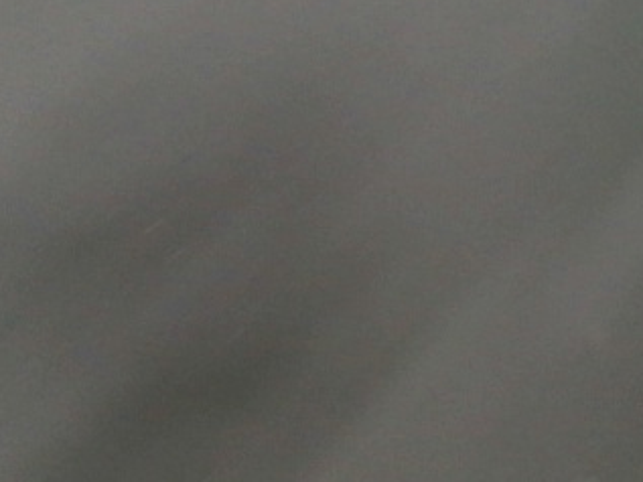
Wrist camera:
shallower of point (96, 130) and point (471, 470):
Point (96, 130).
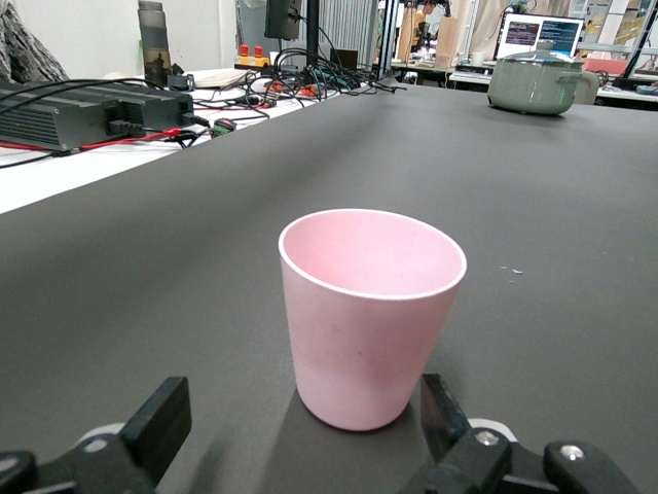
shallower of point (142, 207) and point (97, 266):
Point (97, 266).
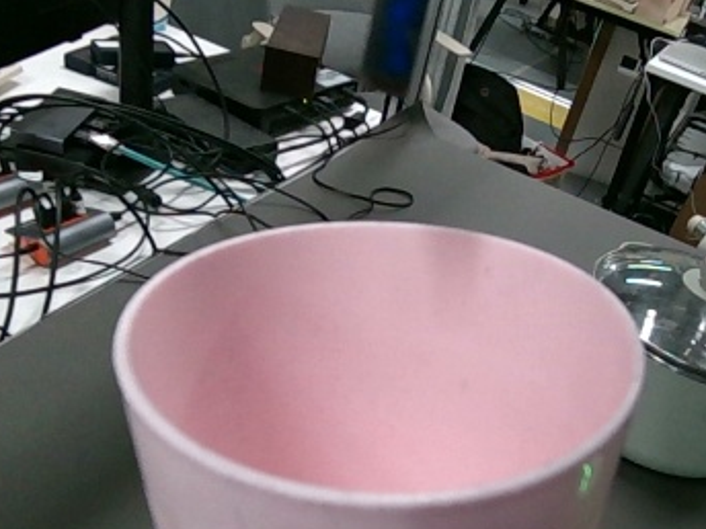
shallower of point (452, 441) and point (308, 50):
Point (452, 441).
